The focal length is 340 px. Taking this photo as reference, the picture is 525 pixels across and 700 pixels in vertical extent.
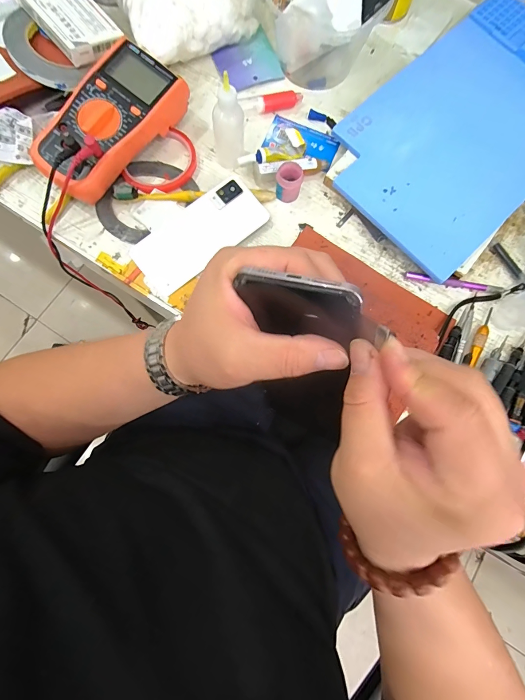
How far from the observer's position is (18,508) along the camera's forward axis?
211 millimetres

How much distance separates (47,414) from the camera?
0.279m

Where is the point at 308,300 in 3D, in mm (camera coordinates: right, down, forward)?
(28, -30, 204)

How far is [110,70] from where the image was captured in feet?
1.212

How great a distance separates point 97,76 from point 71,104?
1.74 inches

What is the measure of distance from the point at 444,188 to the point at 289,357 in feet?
1.140

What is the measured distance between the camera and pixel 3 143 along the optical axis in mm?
383

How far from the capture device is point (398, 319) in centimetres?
34.8

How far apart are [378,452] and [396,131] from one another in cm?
40.8

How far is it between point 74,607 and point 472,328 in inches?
16.91

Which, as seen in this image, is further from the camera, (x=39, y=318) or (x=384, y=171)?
(x=39, y=318)

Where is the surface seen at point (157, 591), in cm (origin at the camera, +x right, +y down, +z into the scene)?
(-6.7, 15.5, 21.5)

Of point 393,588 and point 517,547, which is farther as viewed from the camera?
point 517,547

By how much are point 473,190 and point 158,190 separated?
370 mm

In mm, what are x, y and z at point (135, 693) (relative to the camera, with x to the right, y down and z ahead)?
(-64, 173, 169)

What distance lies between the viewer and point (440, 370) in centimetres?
16.0

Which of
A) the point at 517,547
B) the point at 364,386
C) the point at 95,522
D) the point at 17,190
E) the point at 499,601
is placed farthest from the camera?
the point at 499,601

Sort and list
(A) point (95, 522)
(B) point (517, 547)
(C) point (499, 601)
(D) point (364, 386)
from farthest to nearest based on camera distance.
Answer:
(C) point (499, 601) → (B) point (517, 547) → (A) point (95, 522) → (D) point (364, 386)

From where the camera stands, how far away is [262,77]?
1.451 feet

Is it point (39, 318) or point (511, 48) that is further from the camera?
point (39, 318)

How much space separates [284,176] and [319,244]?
0.087 m

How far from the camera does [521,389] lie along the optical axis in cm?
36.5

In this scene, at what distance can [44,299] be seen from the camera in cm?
119.0
